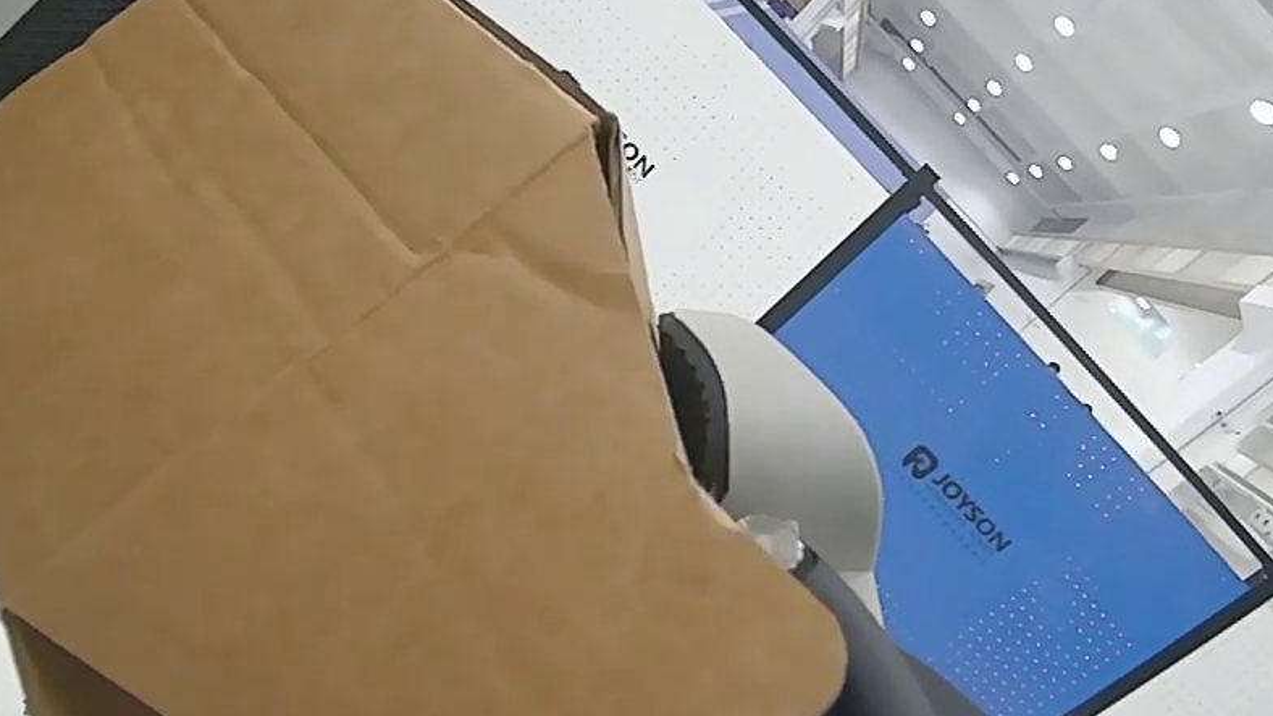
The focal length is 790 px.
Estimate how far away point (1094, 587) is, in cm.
213.6
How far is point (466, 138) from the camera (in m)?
0.087
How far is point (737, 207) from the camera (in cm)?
193.0
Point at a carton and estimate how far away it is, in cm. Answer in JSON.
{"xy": [278, 309], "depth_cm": 7.8}
